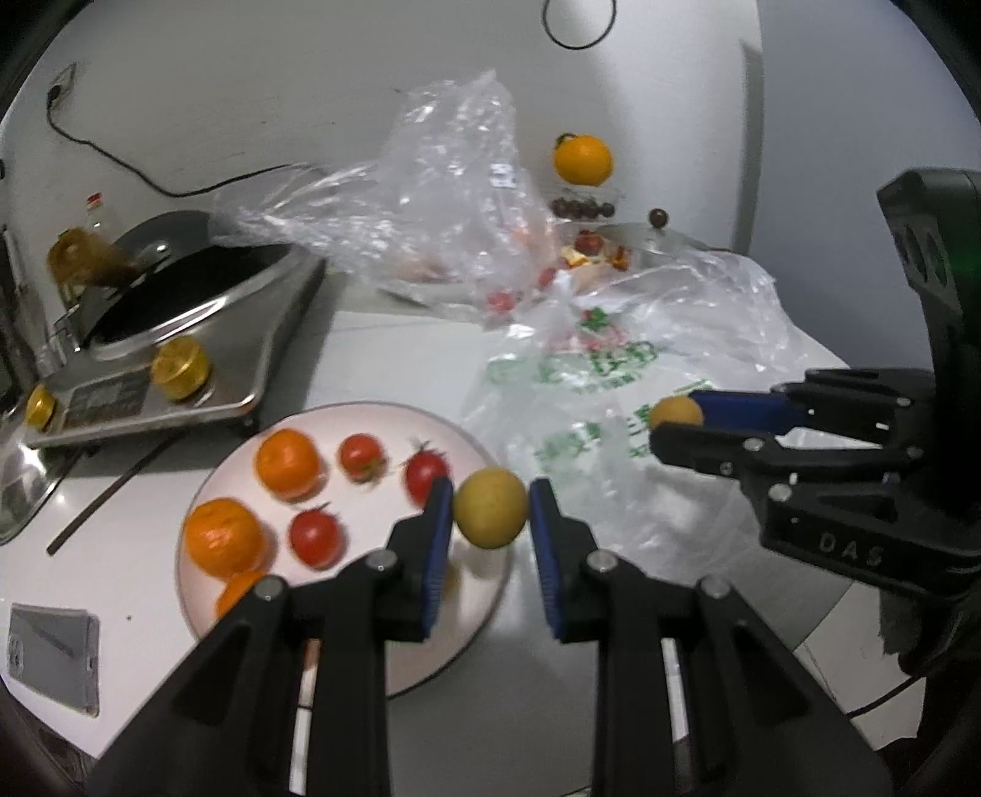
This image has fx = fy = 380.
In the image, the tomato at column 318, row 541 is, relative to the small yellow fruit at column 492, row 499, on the left.
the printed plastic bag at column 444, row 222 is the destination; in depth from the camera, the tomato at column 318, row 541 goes farther
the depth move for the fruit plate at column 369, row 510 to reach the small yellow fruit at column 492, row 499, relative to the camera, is closer
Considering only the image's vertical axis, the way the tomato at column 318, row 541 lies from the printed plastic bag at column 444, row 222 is down.
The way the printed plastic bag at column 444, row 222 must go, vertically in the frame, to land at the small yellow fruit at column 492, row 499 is down.
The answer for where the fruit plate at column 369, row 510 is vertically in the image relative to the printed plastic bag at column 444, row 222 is down.
